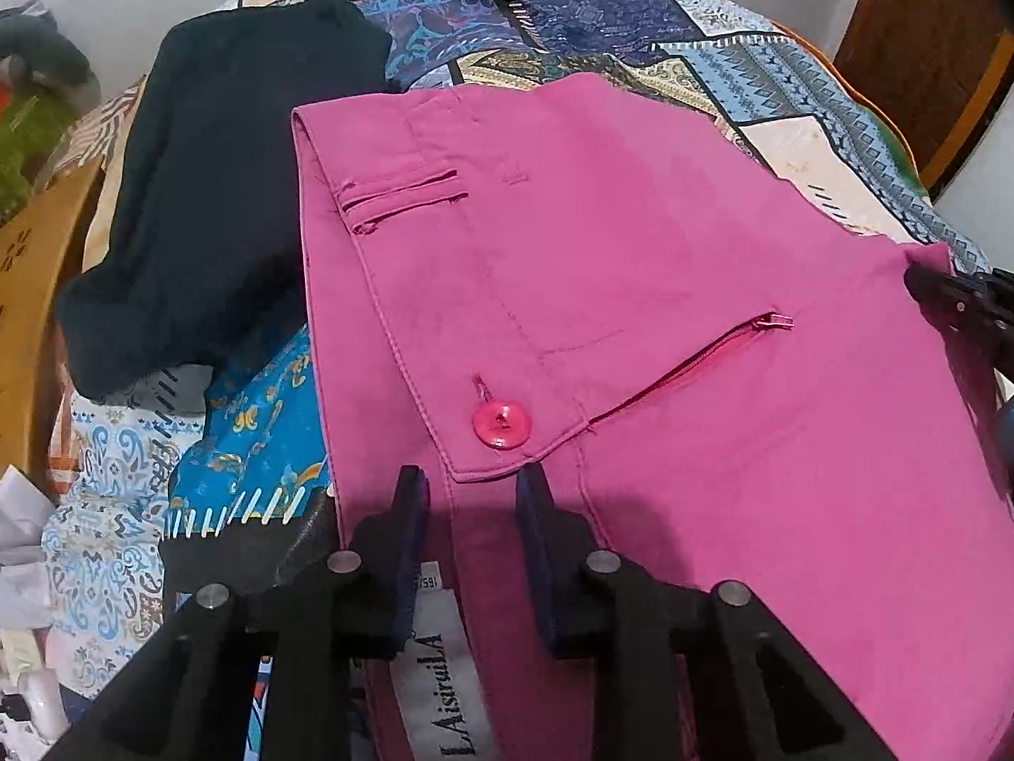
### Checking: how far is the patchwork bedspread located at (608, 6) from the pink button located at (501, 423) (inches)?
19.9 inches

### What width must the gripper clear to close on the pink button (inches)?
0.6 inches

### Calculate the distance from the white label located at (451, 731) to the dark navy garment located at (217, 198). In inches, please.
9.8 inches

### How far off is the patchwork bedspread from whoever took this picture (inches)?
13.6 inches

